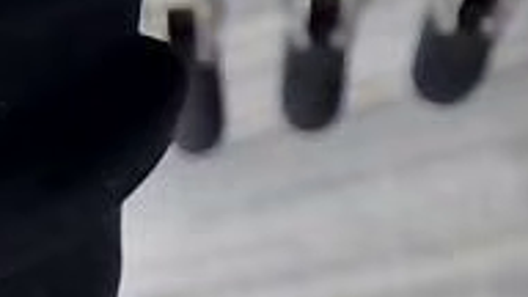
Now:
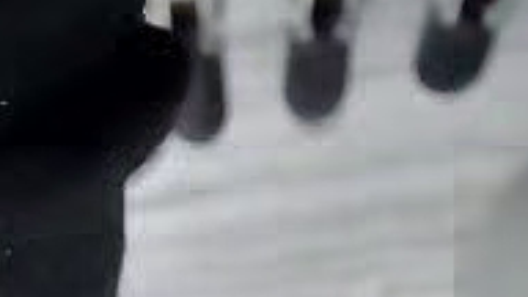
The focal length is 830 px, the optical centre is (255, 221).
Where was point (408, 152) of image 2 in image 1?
[357, 255]
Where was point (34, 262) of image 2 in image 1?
on the gripper
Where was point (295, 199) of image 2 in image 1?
out of view
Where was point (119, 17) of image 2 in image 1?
on the gripper
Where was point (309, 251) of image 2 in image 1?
out of view
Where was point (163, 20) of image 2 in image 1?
on the gripper
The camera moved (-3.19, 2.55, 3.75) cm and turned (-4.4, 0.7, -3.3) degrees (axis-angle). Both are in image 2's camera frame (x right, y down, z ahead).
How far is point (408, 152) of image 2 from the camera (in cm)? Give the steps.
Same point in image 1: (357, 255)
Lens distortion: small
With the camera's turn undone = (357, 255) rotated by (4.4, -0.7, 3.3) degrees = (346, 197)
Parallax in x = 346 − 408 = -62 px
Pixels from centre = 346 − 255 = 91 px
Depth = (focal length × move right − pixels from centre × move ahead) / parallax = (830 × (-3.19) − 91 × 3.75) / (-62) = (-2647.7 − 341.25) / (-62) = -2988.95 / (-62) = 48.2 cm
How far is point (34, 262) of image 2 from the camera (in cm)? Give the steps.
Same point in image 1: it moves with the camera, so can't triangulate
Depth ≈ 6.8 cm
